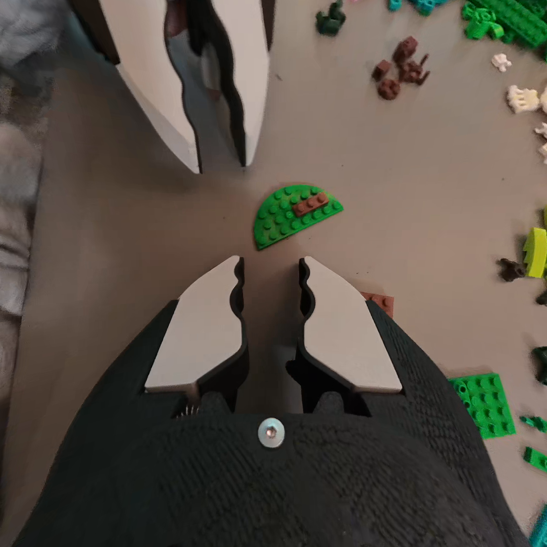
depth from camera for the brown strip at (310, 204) approximately 0.151 m
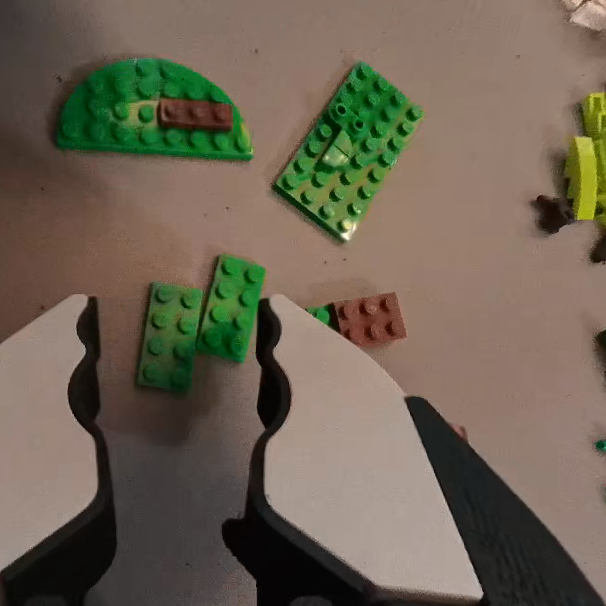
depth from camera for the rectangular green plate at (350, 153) approximately 0.189 m
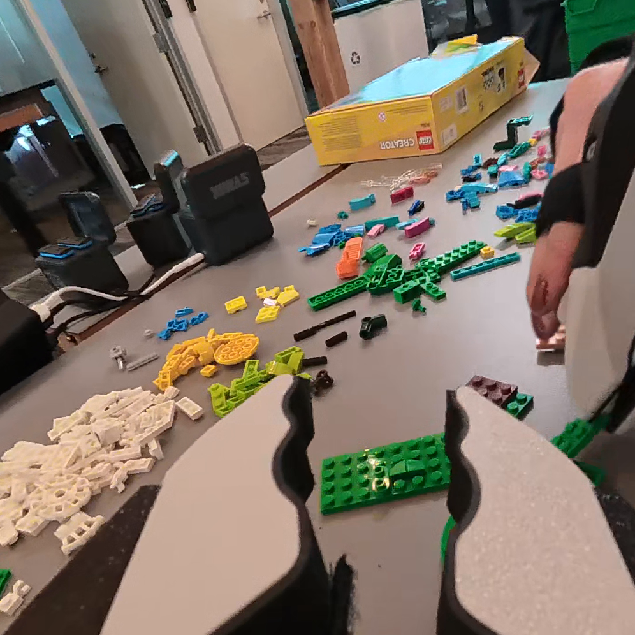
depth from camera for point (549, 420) approximately 0.216 m
